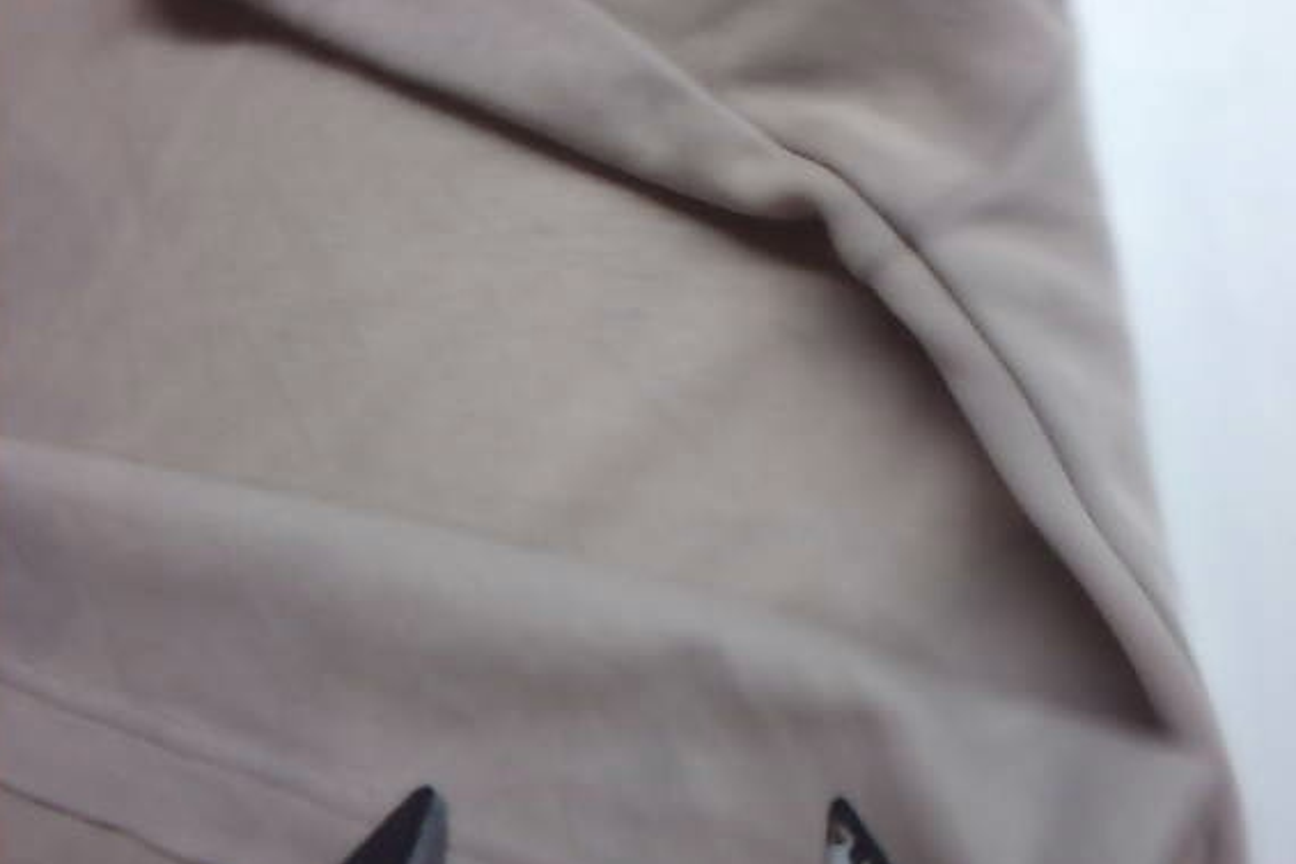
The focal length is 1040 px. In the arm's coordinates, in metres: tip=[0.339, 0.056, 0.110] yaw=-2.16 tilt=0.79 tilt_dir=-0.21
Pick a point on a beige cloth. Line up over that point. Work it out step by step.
Beige cloth: pixel (462, 434)
Going straight down, the gripper lands at: (847, 725)
Error right in the picture ≈ -0.076 m
Error up in the picture ≈ 0.050 m
Picture right, in the arm's axes = (cos(yaw), sin(yaw)) = (cos(-2.16), sin(-2.16)) = (-0.556, -0.831)
Picture up, in the arm's axes = (-sin(yaw), cos(yaw)) = (0.831, -0.556)
Move = error right × picture right + error up × picture up = -0.076 × (-0.556, -0.831) + 0.050 × (0.831, -0.556) = (0.084, 0.035) m
Target = tip + move = (0.339, 0.056) + (0.084, 0.035) = (0.423, 0.091) m
Distance to move = √(0.084² + 0.035²) = 0.091 m
Lined up before the move (within 0.02 m)? 0.091 ≥ 0.02, so no
